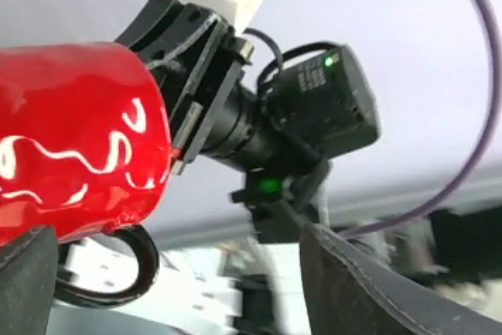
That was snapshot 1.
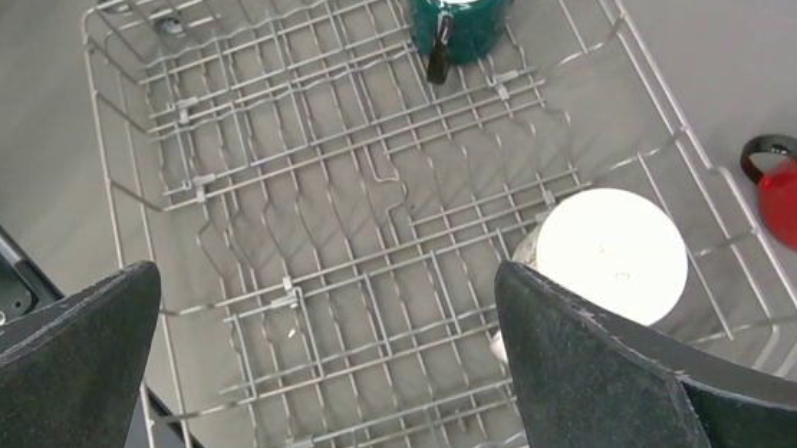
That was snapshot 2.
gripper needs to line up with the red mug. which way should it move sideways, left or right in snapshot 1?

left

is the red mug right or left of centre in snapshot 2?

right

